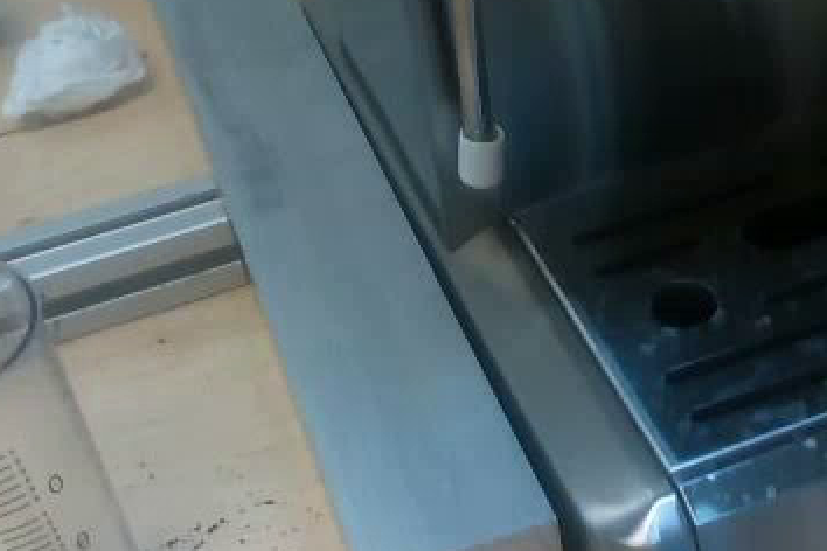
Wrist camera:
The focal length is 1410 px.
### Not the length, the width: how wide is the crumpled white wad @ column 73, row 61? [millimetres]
53 millimetres

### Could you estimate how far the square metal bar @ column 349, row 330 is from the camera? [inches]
16.0 inches

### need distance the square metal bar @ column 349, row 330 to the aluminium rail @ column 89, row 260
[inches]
4.8 inches

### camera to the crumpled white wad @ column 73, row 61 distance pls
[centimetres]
56.7 centimetres

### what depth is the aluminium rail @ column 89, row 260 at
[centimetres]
47.6 centimetres

